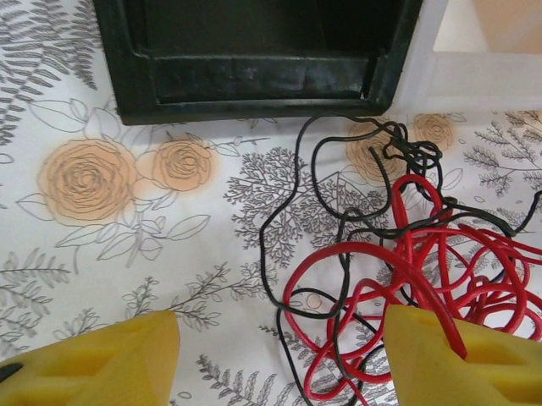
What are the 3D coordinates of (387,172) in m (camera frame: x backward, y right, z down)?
(-0.183, 0.063, -0.017)

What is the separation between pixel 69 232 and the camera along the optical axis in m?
0.14

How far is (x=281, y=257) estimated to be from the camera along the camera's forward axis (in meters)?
0.16

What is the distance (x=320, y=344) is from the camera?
0.15 meters

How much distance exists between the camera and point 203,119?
13.8 cm

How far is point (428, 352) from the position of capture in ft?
0.22

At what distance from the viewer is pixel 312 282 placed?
0.16 m

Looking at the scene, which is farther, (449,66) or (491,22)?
(491,22)

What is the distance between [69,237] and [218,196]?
2.58 inches

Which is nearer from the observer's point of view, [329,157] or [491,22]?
[329,157]

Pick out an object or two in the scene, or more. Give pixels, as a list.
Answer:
- cables [364, 247]

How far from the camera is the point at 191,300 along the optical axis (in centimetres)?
14.4

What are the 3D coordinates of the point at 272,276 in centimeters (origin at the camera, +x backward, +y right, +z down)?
(-15.4, -0.1, 3.4)

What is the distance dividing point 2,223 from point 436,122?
0.23 metres

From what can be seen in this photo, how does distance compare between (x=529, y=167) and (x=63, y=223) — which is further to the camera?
(x=529, y=167)

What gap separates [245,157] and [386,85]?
7.4 cm

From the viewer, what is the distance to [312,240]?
0.535 ft
